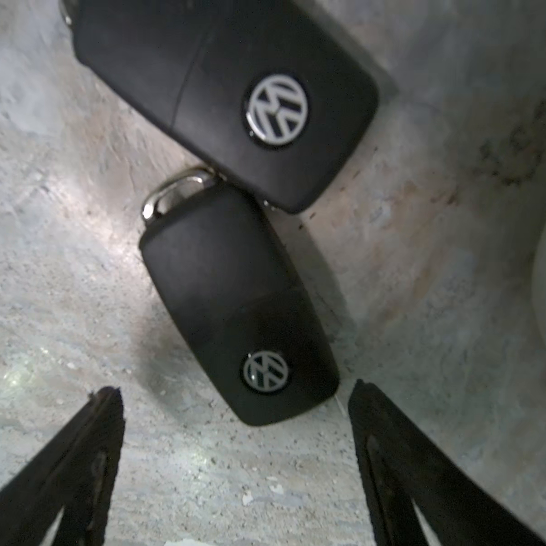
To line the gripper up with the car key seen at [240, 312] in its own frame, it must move 4.1 centimetres up.
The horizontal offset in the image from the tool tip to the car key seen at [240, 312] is 0.3 centimetres right.
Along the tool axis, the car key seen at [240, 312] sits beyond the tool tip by 0.7 centimetres.
